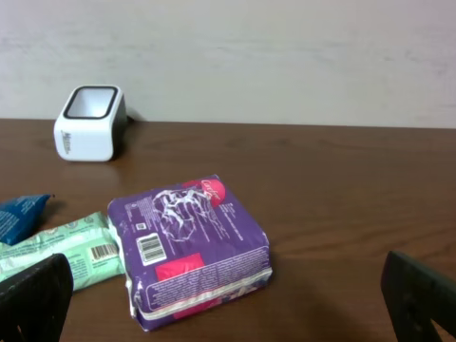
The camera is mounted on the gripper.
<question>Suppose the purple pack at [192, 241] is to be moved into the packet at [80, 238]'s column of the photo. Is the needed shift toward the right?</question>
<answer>no</answer>
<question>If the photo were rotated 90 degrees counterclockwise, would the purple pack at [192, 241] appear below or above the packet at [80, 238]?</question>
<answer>above</answer>
